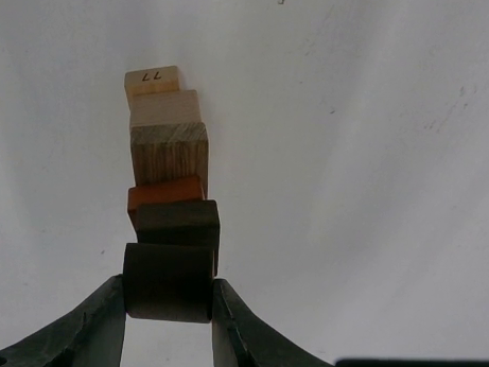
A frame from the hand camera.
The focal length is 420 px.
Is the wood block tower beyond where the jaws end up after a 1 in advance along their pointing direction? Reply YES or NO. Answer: YES.
